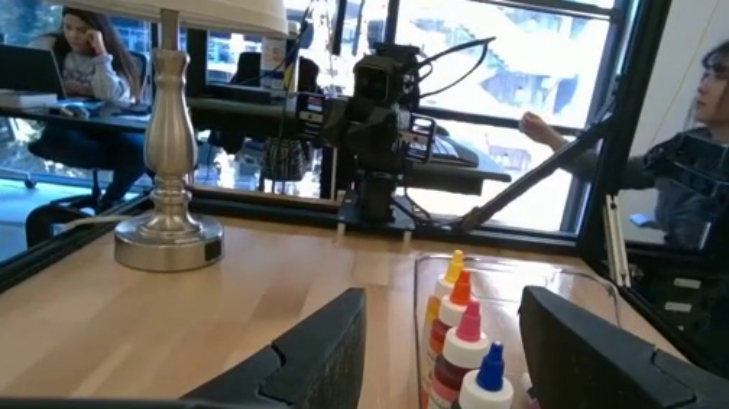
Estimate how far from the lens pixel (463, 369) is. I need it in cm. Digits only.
28
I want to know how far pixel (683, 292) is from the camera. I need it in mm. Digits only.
767
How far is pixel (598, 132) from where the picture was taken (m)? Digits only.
0.73
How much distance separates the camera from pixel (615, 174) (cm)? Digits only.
73
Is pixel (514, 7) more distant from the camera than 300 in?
nope
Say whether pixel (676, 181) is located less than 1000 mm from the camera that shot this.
yep
